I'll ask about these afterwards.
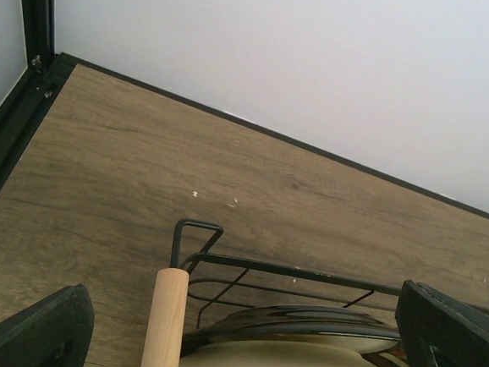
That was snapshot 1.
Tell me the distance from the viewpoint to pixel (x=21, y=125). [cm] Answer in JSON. {"value_cm": 42.1}
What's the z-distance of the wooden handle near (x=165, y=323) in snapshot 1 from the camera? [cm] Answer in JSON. {"value_cm": 17.2}
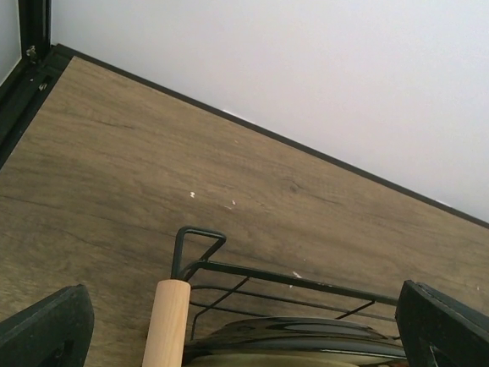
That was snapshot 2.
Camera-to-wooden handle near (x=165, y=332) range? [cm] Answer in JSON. {"value_cm": 16.4}
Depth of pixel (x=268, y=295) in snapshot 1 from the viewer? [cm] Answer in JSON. {"value_cm": 42.6}
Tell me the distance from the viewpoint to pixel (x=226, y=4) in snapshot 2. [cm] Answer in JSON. {"value_cm": 43.8}
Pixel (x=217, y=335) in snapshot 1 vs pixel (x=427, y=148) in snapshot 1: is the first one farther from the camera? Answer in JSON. {"value": false}
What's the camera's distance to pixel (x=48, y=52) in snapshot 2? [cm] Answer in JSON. {"value_cm": 49.0}
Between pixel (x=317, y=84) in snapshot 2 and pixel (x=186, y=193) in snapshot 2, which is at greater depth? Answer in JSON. {"value": "pixel (x=317, y=84) in snapshot 2"}
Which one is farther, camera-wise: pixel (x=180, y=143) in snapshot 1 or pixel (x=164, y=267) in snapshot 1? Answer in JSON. {"value": "pixel (x=180, y=143) in snapshot 1"}
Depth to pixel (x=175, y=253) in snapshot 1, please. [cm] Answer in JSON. {"value_cm": 19.9}
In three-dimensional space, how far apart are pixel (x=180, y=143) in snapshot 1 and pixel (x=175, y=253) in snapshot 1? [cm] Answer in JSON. {"value_cm": 32.1}
